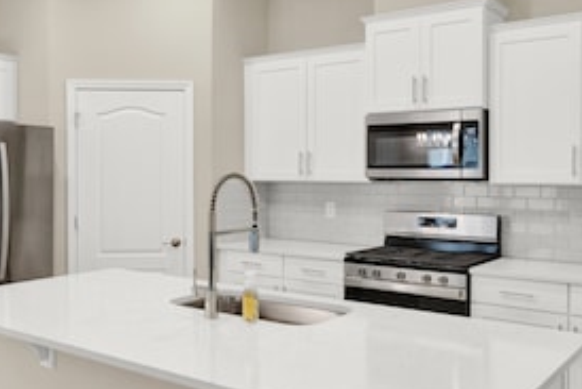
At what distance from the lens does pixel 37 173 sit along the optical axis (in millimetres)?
4549

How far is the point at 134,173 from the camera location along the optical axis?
488cm

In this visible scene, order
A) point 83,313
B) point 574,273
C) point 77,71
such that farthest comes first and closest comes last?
point 77,71
point 574,273
point 83,313

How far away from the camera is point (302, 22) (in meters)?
5.40

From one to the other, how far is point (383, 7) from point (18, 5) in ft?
8.56

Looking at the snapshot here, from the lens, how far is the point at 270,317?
2.84 metres

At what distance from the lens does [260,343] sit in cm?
223

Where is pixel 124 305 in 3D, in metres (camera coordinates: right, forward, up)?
(-0.67, 2.77, -0.44)

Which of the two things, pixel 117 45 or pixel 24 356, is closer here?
pixel 24 356

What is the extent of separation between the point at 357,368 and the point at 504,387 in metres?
0.38

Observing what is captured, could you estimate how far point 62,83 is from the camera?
15.6 ft

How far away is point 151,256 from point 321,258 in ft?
4.01

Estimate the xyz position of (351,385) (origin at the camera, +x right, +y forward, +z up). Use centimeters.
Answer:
(15, 184, -49)

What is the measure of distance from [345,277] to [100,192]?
179 cm

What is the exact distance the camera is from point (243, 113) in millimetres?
5267

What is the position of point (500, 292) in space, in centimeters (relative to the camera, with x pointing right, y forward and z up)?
(109, 385, -51)

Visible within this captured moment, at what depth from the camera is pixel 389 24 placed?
4.37m

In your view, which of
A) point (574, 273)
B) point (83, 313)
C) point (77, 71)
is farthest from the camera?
point (77, 71)

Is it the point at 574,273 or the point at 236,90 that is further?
the point at 236,90

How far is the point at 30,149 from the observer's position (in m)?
4.49

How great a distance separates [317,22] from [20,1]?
2197mm

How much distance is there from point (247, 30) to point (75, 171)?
1.67 meters

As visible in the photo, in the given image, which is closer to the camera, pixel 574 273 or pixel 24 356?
pixel 24 356
